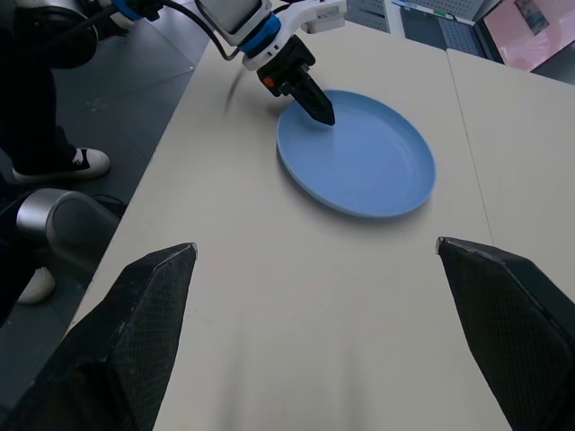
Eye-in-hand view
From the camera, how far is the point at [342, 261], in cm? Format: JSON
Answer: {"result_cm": 33.7}
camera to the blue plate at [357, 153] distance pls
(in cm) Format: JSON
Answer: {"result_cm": 41.2}
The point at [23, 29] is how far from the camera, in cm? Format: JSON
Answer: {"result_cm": 33.6}
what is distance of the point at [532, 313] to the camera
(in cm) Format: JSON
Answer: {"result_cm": 6.4}
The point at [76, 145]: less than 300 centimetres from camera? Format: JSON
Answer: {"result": true}
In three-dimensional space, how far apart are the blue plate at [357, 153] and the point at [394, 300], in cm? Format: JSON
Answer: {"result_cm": 17.4}
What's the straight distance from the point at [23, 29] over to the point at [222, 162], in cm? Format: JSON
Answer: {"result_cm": 22.3}
